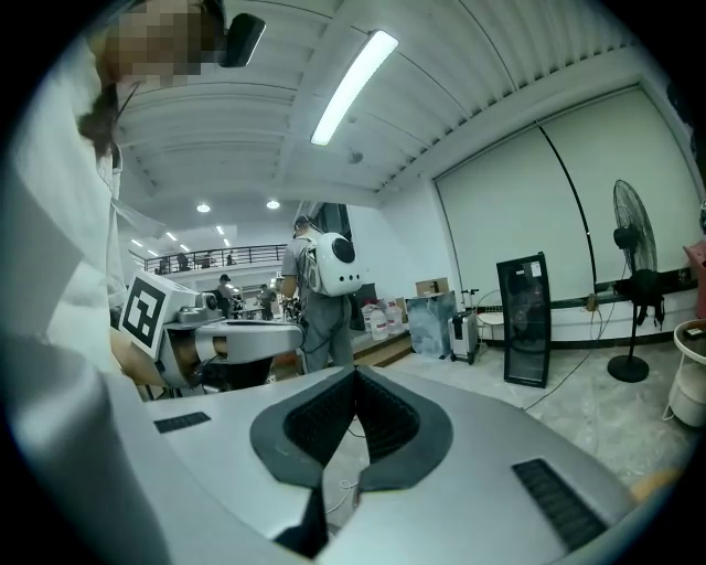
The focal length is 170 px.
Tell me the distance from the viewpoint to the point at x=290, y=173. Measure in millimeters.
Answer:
2150 millimeters
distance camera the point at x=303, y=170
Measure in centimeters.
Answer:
216.8 centimeters
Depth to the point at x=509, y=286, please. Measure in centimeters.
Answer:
104.8 centimeters
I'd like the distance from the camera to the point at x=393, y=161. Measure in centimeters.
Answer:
233.2 centimeters
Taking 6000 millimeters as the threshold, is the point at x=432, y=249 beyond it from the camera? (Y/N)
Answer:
N
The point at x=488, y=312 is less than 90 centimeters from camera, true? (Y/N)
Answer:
N
